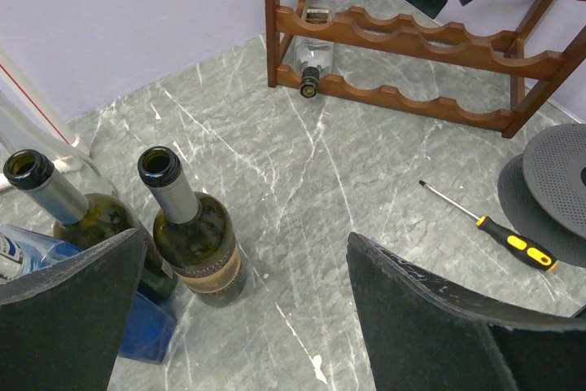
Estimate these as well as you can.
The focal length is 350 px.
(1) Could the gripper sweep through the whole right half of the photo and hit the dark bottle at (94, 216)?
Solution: no
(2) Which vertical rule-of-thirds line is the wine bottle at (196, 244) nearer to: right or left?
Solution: left
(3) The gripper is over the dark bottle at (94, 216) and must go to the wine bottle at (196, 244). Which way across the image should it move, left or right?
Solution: right
